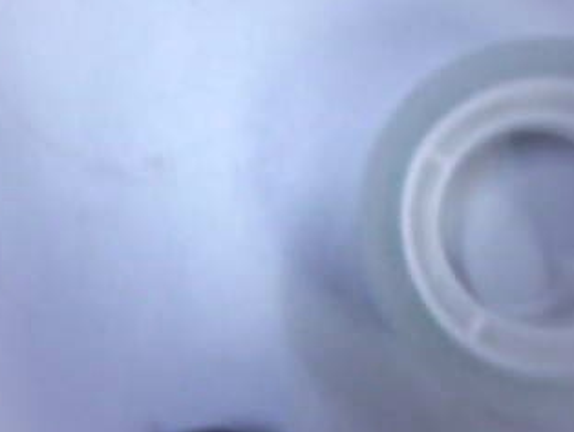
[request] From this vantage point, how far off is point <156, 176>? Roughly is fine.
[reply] 5 inches
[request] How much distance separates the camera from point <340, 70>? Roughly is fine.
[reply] 5 inches
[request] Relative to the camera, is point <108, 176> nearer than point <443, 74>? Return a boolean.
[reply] false
